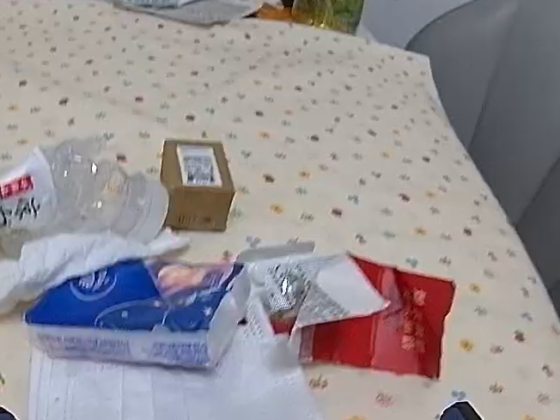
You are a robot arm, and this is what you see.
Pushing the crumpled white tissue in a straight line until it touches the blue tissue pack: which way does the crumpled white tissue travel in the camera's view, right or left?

right

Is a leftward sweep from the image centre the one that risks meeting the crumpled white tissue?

yes

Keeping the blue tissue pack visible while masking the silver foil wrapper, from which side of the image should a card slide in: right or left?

right

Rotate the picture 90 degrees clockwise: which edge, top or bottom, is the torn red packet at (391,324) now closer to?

bottom

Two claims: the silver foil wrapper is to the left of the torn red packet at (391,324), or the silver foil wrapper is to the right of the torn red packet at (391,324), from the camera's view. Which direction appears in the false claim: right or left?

right

